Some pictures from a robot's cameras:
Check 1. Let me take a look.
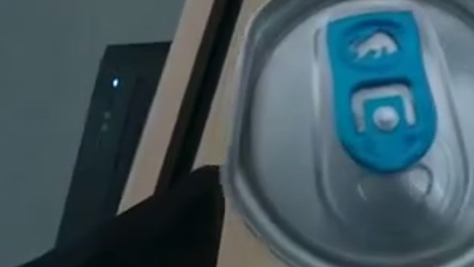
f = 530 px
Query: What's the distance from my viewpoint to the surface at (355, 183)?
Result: The camera is 7.6 cm from the surface at (355, 183).
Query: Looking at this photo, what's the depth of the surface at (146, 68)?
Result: Depth: 62.2 cm.
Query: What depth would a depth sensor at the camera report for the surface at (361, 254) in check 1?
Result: Roughly 7.5 cm.
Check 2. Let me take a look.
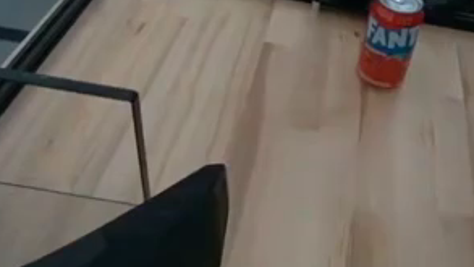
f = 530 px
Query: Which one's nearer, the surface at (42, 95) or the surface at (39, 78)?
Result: Should be the surface at (39, 78).
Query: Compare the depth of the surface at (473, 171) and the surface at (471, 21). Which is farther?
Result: The surface at (471, 21) is further.
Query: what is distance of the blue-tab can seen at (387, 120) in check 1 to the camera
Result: Looks like 7.4 cm.
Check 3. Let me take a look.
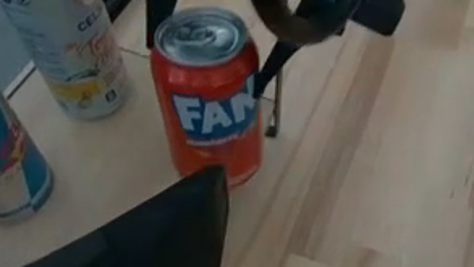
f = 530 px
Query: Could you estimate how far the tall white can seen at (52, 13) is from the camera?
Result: Estimated at 33.8 cm.
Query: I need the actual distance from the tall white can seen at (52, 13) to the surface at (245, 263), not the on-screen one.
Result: Estimated: 22.3 cm.
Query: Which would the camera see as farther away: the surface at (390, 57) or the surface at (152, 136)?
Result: The surface at (390, 57) is further.
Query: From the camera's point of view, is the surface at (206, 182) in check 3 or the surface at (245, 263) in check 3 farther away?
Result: The surface at (245, 263) in check 3 sits farther back.
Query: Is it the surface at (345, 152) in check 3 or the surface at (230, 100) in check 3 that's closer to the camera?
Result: The surface at (230, 100) in check 3 sits closer.
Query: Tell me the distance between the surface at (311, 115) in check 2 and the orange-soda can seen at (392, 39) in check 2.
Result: Best guess: 13.3 cm.
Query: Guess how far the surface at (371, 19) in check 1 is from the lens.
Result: Approximately 8.0 cm.
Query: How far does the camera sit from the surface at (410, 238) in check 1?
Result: Maybe 7.4 cm.
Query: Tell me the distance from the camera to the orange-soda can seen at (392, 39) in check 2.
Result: The depth is 60.1 cm.
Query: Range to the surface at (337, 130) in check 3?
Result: Looks like 47.7 cm.
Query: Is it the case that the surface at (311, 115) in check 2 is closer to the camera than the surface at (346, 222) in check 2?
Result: no
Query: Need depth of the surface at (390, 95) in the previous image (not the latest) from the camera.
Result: 65.5 cm from the camera.
